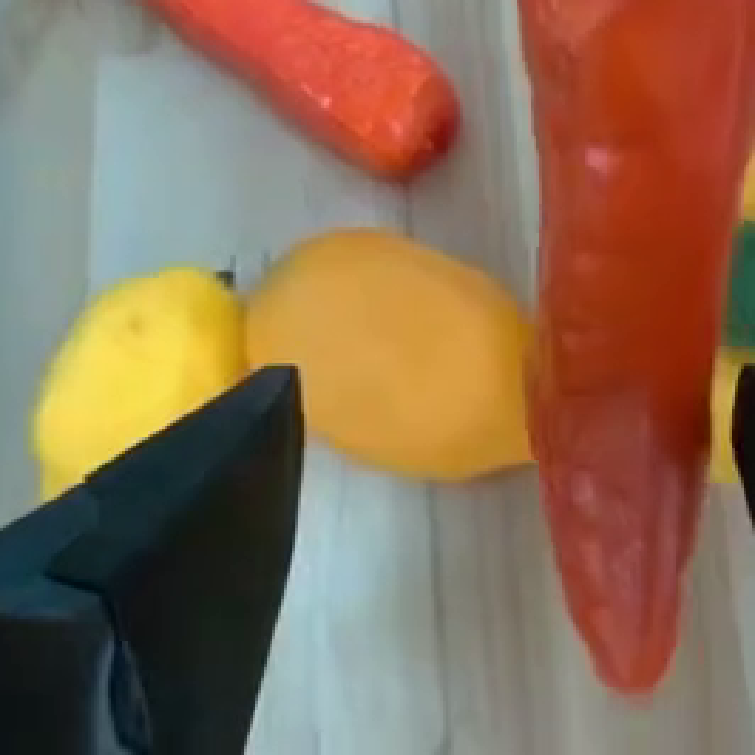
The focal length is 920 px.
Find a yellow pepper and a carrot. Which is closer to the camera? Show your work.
Yellow pepper: at (151, 359), depth ~ 22.2 cm
Carrot: at (347, 78), depth ~ 25.4 cm
Compare the depths: 22.2 < 25.4
Answer: yellow pepper
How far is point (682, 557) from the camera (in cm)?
11.2
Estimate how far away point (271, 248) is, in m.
0.272
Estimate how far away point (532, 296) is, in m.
0.262
